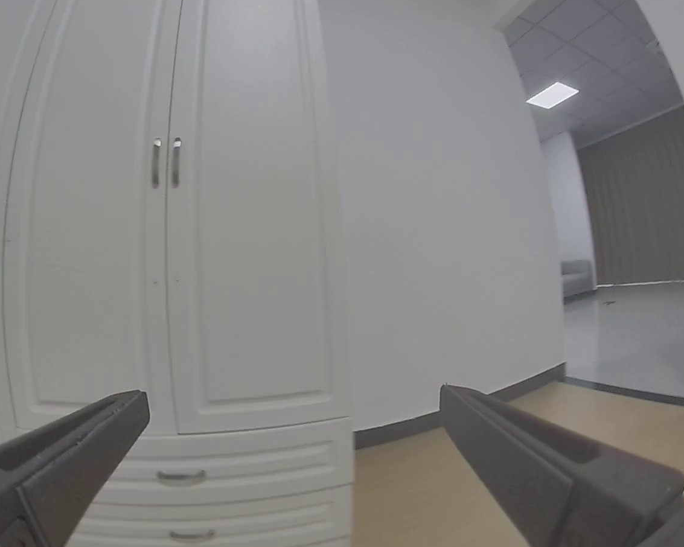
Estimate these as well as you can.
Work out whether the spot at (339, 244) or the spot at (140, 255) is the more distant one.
The spot at (339, 244)
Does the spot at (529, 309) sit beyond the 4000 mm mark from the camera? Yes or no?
No
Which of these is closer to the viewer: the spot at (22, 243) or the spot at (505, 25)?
The spot at (22, 243)
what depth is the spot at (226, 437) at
619 mm
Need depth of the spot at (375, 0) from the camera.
1445 mm
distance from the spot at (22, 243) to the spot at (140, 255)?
295 mm
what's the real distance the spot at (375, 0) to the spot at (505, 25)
1079 mm
